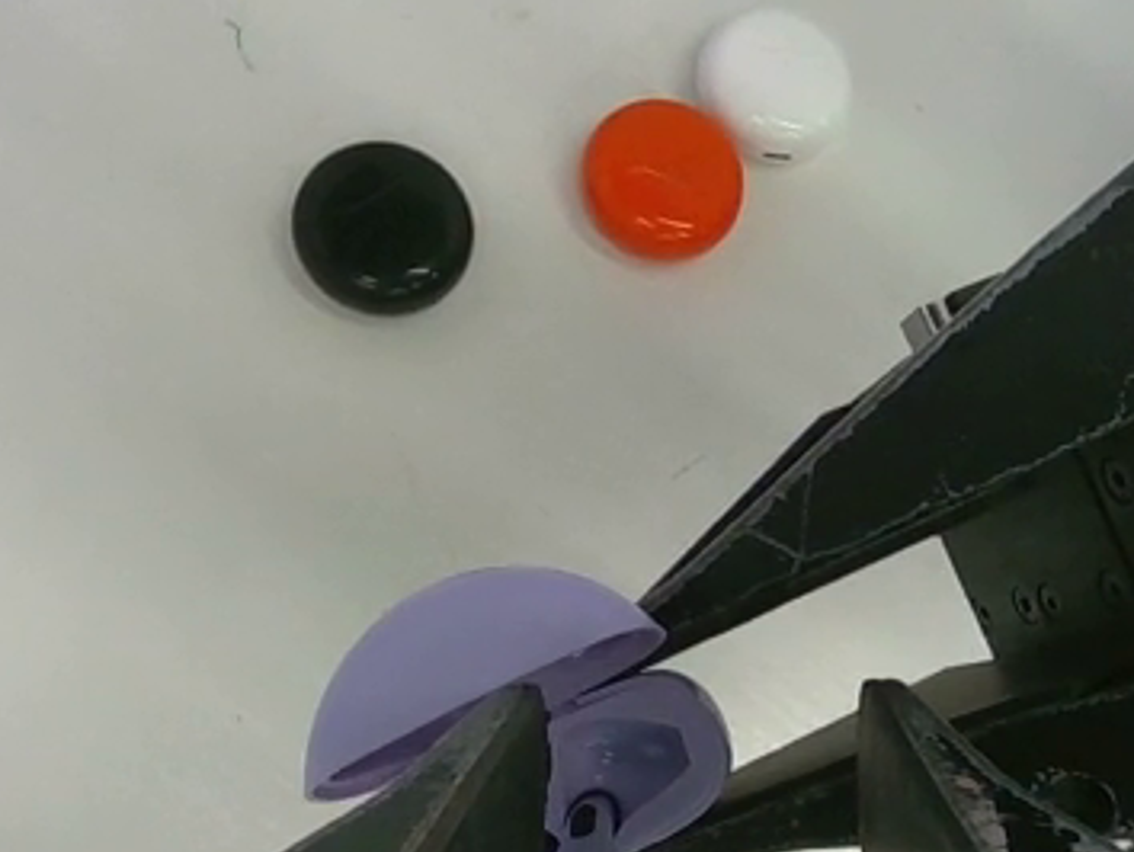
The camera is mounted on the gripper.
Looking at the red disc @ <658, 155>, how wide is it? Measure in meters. 0.046m
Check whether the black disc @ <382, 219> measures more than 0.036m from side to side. yep
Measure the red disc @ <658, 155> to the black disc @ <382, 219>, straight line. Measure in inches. 3.2in
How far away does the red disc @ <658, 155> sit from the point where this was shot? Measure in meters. 0.363m
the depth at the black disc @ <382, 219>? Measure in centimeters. 34.0cm
